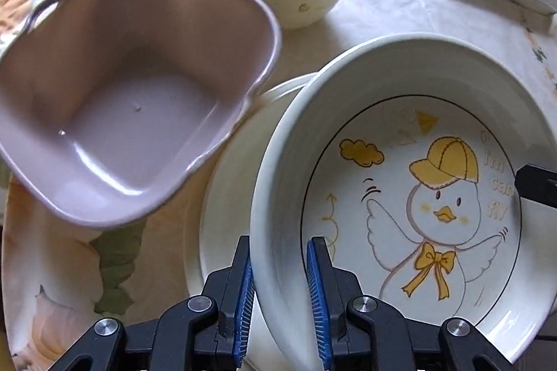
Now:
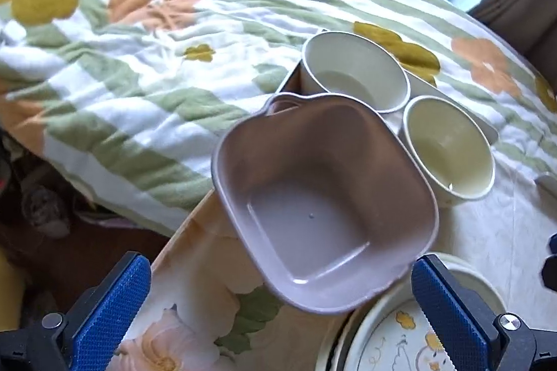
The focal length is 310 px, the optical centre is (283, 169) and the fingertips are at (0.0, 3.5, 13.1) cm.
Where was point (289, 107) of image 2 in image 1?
[52, 9]
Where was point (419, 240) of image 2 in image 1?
[261, 60]
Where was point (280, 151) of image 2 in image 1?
[76, 61]
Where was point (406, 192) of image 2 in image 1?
[232, 19]
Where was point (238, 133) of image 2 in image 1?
[8, 69]
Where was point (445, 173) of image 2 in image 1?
out of view
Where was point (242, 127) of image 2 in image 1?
[7, 60]
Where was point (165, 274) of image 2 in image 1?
[18, 258]
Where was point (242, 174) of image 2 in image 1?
[46, 111]
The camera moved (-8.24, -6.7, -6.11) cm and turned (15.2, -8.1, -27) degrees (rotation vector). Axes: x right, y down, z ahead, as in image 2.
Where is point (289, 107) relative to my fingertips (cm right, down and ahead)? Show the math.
Match in image 1: (52, 9)
Lens distortion: too large to triangulate
Depth ≈ 26.0 cm
Right of the camera = (x − centre x) × depth ÷ focal length = (289 − 283) × 26.0 ÷ 310 = 0.5 cm
Down from the camera = (y − centre y) × depth ÷ focal length = (107 − 169) × 26.0 ÷ 310 = -5.2 cm
From the fingertips = (right, down, depth) − fingertips = (0.5, -5.2, 26.0) − (0.0, 3.5, 13.1) = (0.5, -8.7, 12.9) cm
Between the fingers? no
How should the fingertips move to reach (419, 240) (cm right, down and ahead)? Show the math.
Match in image 1: (261, 60)
Lens distortion: too large to triangulate
Depth ≈ 23.6 cm
Right of the camera ≈ 11.4 cm
Down from the camera ≈ 6.0 cm
From the fingertips = (right, down, depth) − fingertips = (11.4, 6.0, 23.6) − (0.0, 3.5, 13.1) = (11.4, 2.5, 10.5) cm
Between the fingers? no
